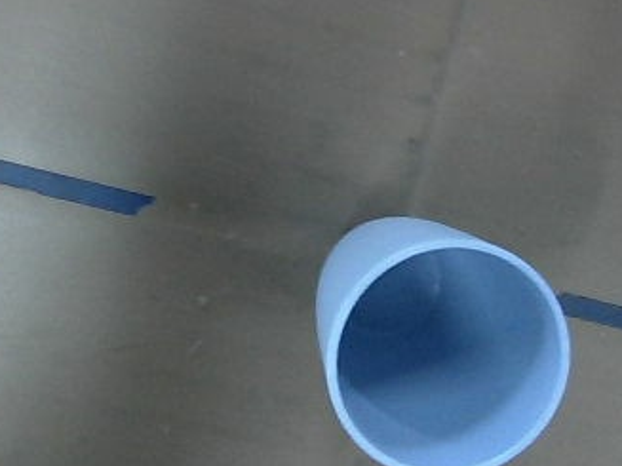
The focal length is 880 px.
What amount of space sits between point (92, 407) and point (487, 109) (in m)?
0.212

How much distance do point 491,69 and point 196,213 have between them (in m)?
0.139

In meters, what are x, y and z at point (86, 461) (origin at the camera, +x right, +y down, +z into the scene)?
(-0.097, 0.098, 0.389)

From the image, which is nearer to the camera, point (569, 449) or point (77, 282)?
point (77, 282)

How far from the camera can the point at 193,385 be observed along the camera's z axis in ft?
1.268

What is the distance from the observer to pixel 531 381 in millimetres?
301

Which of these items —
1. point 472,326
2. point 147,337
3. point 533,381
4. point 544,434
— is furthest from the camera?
point 544,434

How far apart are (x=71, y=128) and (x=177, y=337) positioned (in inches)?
3.91

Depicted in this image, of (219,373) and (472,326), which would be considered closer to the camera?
(472,326)

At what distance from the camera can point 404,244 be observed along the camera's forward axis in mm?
280

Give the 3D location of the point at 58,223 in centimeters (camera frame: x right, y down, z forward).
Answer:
(-10.5, -0.4, 36.6)

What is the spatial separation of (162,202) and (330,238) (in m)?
0.073

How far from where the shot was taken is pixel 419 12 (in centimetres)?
36.2

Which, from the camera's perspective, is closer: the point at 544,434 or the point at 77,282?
the point at 77,282

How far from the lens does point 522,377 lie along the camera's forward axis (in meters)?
0.307

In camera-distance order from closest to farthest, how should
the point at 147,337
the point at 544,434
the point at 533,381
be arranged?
the point at 533,381 → the point at 147,337 → the point at 544,434

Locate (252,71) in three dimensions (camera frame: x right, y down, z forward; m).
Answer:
(-0.024, -0.067, 0.361)

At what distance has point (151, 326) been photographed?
379 millimetres

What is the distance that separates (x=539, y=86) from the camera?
37.4 cm

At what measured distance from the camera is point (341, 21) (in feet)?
1.181

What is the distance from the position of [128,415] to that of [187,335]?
43 mm

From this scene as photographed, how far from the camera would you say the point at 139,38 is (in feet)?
1.160

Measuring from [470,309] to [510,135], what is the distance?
0.259ft
